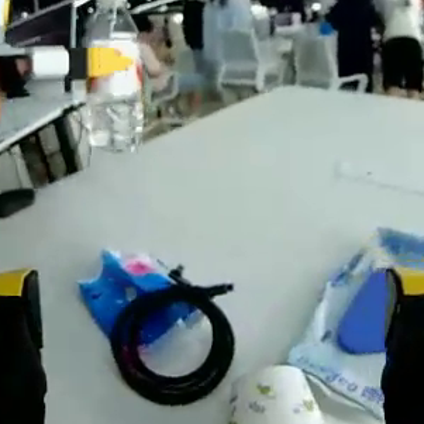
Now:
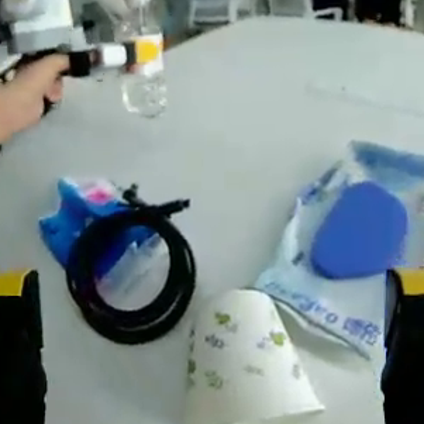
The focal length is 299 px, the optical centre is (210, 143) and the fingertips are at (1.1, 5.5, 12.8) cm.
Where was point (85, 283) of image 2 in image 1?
[127, 350]
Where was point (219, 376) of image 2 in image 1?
out of view
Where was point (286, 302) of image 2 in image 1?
[315, 374]
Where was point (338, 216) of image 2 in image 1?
[363, 298]
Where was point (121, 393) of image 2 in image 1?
out of view
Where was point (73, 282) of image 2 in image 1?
[117, 349]
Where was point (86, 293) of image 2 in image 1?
[129, 359]
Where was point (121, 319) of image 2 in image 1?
[163, 383]
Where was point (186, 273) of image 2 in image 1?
[226, 349]
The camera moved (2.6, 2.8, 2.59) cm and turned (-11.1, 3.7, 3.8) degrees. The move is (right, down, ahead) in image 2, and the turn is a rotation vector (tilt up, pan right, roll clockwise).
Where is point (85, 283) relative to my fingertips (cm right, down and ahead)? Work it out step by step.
Same point in image 1: (127, 350)
Lens distortion: too large to triangulate
Depth ≈ 19.9 cm
Right of the camera ≈ -9.7 cm
Down from the camera ≈ 10.9 cm
From the fingertips = (right, down, depth) - fingertips = (-9.7, 10.9, 19.9) - (1.1, 5.5, 12.8) = (-10.8, 5.4, 7.1) cm
Between the fingers? no
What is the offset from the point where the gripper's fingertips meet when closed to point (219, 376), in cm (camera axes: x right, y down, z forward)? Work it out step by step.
Same point in image 1: out of view, so can't triangulate
Depth ≈ 10.6 cm
Right of the camera ≈ 0.4 cm
Down from the camera ≈ 10.6 cm
From the fingertips = (right, down, depth) - fingertips = (0.4, 10.6, 10.6) - (1.1, 5.5, 12.8) = (-0.7, 5.1, -2.2) cm
Between the fingers? no
